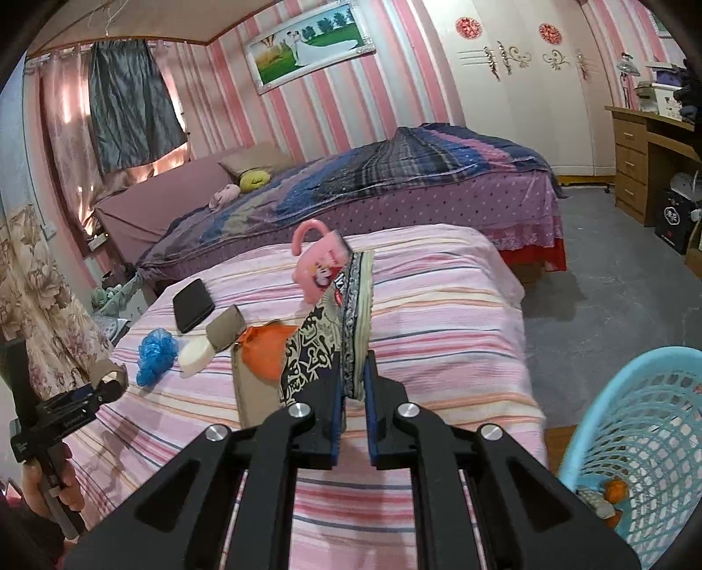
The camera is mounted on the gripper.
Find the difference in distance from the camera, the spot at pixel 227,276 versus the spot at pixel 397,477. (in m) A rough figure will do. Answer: 0.3 m
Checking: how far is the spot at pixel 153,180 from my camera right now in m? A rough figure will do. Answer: 1.5 m
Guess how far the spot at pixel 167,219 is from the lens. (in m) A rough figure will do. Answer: 1.6 m
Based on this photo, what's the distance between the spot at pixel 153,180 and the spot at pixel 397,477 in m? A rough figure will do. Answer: 2.3 m
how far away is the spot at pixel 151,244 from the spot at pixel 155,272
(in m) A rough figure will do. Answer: 0.4 m
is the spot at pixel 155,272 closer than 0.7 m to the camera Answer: no
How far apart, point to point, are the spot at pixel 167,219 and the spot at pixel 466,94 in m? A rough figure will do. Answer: 2.4 m
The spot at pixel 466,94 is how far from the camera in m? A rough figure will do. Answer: 1.5 m
